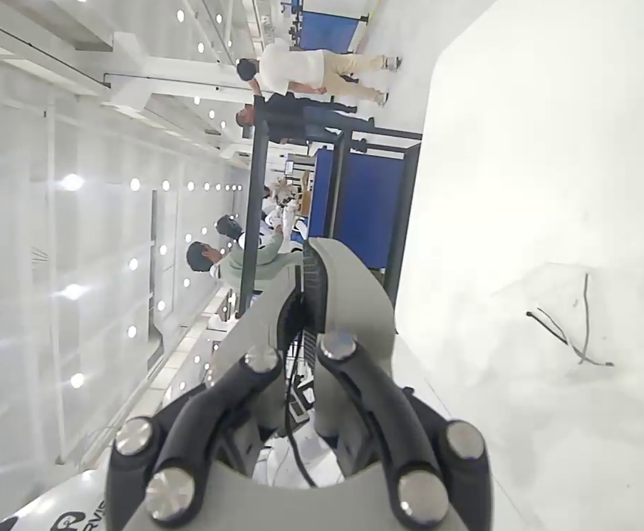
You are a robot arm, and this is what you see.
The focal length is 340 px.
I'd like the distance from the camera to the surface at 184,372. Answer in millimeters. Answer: 5960 mm
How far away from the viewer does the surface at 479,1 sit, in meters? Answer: 1.951 m
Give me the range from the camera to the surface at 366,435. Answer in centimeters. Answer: 7.7 cm
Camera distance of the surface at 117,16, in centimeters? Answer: 415.8 cm
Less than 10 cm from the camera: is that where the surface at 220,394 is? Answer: yes
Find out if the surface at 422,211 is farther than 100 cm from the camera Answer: no
